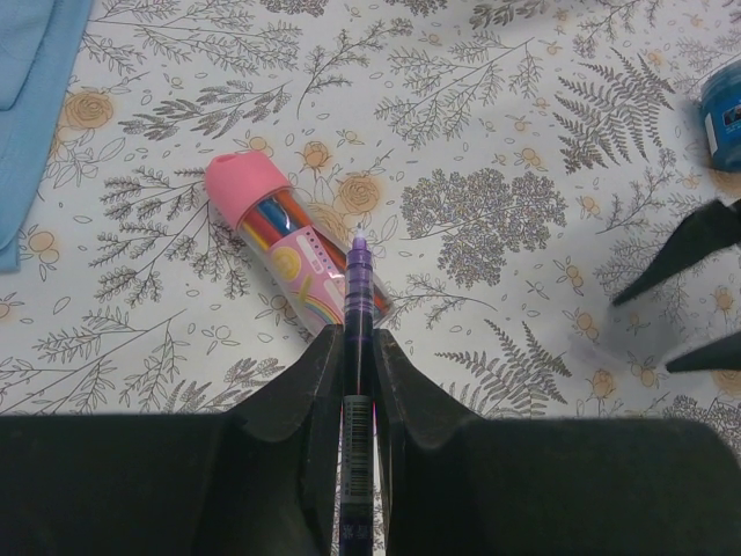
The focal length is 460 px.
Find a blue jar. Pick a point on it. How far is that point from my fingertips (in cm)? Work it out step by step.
Where the fingertips would meet: at (357, 337), depth ~ 14.9 cm
Blue jar: at (721, 89), depth ~ 36.8 cm
Forward = object depth - fingertip depth = 36.8 - 14.9 = 21.9 cm
Right of the fingertips ~ 29.7 cm
Down from the fingertips ~ -17.6 cm
Distance = sqrt(forward**2 + right**2 + down**2) = sqrt(21.9**2 + 29.7**2 + (-17.6)**2) = 40.9 cm
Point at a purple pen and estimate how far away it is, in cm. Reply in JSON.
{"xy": [356, 472], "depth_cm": 11.7}
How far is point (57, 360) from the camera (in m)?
0.241
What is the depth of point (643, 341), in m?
0.328
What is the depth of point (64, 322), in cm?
24.7
